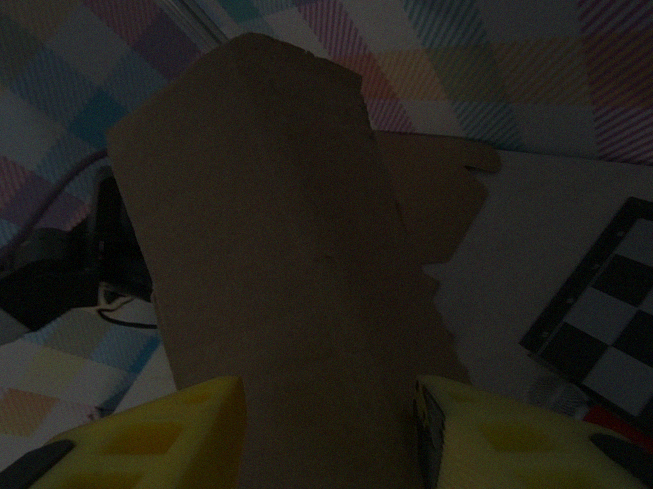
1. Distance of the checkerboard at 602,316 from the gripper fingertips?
36 cm.
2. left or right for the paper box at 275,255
Left for the paper box at 275,255.
